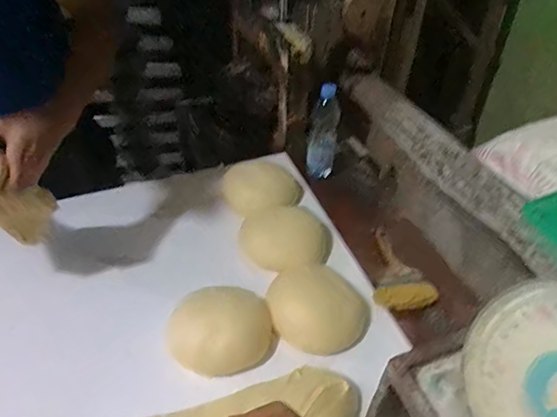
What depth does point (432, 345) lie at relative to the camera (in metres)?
0.542

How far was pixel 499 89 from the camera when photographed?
2.016 m

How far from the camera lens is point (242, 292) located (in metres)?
0.774

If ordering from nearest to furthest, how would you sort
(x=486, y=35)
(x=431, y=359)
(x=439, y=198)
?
(x=431, y=359), (x=439, y=198), (x=486, y=35)

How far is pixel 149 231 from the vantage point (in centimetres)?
95.3

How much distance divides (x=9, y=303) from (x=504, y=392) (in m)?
0.930

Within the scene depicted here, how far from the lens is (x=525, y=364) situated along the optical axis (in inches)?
17.39

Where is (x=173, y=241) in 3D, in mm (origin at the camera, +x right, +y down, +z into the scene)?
(-220, 68, 908)

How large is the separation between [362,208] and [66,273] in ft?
2.293

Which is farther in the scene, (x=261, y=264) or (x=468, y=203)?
(x=468, y=203)

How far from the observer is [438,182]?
3.911 feet

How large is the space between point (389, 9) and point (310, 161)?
618 millimetres

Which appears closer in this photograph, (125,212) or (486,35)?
(125,212)

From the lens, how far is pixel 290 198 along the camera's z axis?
98.4cm

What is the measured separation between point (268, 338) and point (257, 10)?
2.802ft

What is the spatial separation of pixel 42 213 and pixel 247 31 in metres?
0.737

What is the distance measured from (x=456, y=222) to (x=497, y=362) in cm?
80.3

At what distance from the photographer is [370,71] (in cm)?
147.0

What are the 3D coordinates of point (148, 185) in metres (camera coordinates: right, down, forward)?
(-0.342, -0.060, 1.144)

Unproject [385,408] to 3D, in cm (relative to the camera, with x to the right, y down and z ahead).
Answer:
(17.2, 32.2, 69.8)

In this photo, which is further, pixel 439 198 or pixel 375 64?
pixel 375 64

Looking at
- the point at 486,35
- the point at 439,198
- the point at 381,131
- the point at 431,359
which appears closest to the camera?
the point at 431,359

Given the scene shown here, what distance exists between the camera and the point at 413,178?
1.283 m
